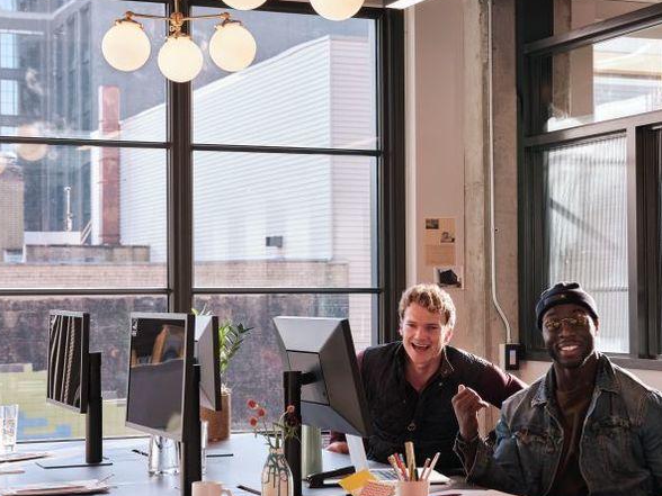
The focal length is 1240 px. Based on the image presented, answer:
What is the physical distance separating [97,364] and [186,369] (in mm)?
1269

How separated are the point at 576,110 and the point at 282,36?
5.28ft

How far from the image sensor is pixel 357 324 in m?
6.67

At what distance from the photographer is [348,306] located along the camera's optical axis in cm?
668

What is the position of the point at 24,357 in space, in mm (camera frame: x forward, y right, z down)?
(6103, -1494, 533)

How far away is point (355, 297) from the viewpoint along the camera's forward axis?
669 cm

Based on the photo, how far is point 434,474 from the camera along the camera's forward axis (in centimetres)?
386

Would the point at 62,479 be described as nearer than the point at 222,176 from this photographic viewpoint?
Yes

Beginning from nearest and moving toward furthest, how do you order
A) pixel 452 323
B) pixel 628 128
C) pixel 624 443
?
pixel 624 443 → pixel 452 323 → pixel 628 128

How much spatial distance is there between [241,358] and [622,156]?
7.17 feet

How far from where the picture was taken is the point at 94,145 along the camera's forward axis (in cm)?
622

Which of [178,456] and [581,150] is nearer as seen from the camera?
[178,456]

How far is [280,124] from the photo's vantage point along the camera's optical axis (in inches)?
259

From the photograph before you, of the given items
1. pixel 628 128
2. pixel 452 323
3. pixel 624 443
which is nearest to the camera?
pixel 624 443

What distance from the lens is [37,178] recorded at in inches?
243

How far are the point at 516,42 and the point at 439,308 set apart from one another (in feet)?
8.27

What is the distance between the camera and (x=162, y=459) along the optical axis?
414 cm

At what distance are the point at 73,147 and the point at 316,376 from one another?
2.88 m

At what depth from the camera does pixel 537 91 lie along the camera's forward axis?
21.4ft

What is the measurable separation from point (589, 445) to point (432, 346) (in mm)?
877

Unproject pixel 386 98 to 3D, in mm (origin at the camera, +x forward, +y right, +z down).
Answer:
(6709, 302, -811)

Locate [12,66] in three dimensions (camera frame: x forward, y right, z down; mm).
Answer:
(6160, -1559, -889)

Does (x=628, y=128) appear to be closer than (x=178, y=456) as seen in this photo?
No
